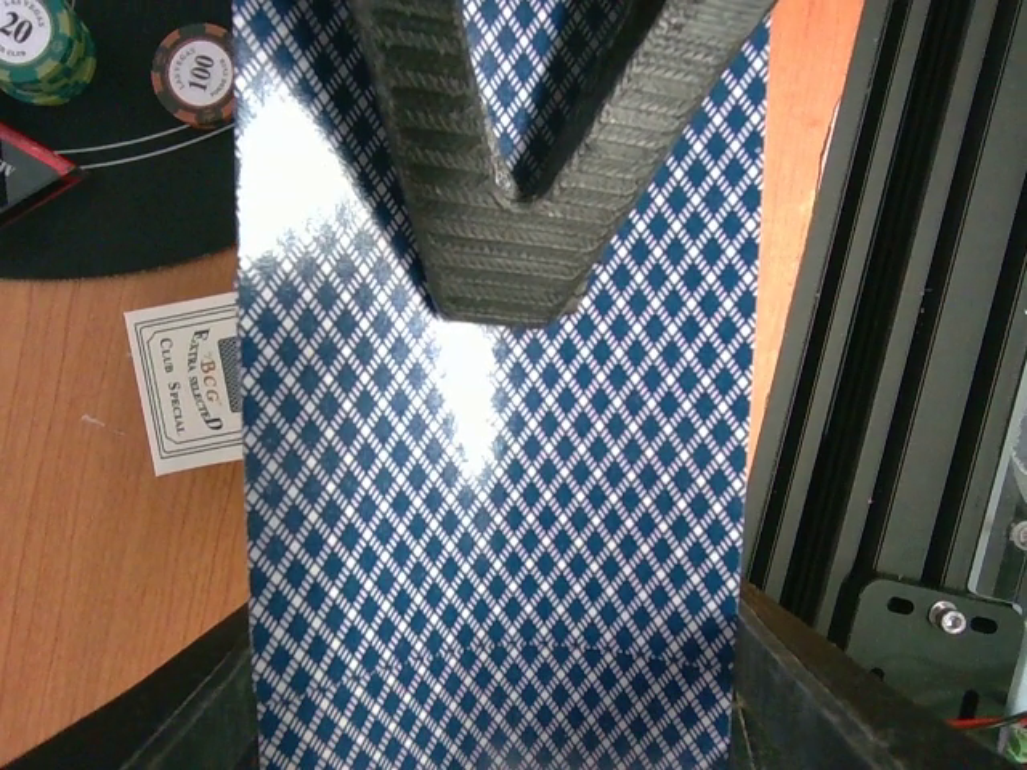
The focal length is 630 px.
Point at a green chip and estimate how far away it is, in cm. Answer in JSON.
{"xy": [32, 40], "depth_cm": 23.5}
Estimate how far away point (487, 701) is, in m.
0.07
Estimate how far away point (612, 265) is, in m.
0.07
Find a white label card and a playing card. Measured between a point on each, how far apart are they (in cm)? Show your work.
White label card: pixel (183, 385), depth ≈ 24.1 cm
Playing card: pixel (482, 530), depth ≈ 7.0 cm
Difference in the image plane ≈ 12.3 cm
Depth difference = 24.1 - 7.0 = 17.1 cm
Straight-line distance = √(difference in the image plane² + depth difference²) = √(12.3² + 17.1²) = 21.1 cm
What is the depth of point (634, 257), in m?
0.07
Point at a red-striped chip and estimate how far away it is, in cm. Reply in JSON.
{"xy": [193, 71], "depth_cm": 24.8}
